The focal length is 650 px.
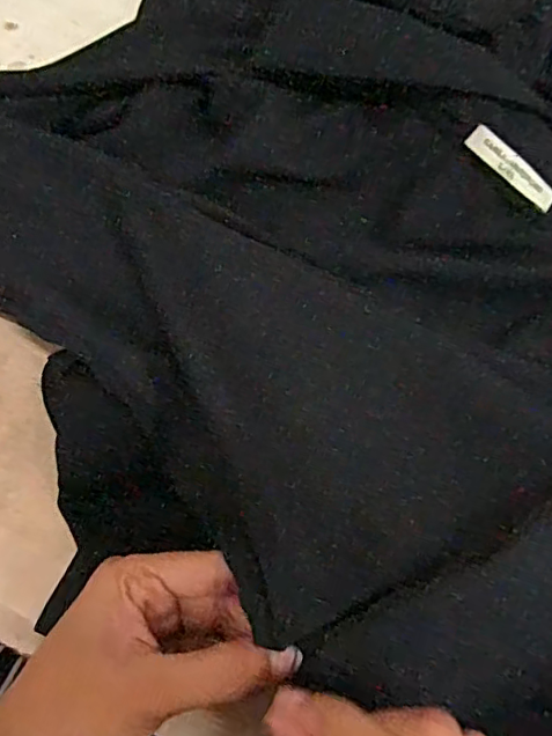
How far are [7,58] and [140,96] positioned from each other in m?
0.14

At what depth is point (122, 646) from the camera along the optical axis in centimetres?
24.7

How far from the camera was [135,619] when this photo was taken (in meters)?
0.25

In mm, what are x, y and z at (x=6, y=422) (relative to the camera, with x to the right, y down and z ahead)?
(-167, 35, 378)

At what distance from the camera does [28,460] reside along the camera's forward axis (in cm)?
37.1

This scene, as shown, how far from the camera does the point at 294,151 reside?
1.404 ft

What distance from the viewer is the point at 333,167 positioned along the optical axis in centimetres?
43.1

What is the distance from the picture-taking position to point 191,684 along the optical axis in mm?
240

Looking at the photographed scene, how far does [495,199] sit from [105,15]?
0.34 metres

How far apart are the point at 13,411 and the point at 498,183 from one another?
343 mm

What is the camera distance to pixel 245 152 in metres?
0.42

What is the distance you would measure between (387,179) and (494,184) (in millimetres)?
71

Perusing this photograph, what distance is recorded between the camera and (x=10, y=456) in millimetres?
370

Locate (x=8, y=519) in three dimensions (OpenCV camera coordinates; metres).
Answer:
(-0.155, 0.088, 0.354)

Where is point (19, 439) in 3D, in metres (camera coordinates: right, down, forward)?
(-0.157, 0.044, 0.376)

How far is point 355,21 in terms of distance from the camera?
0.47m
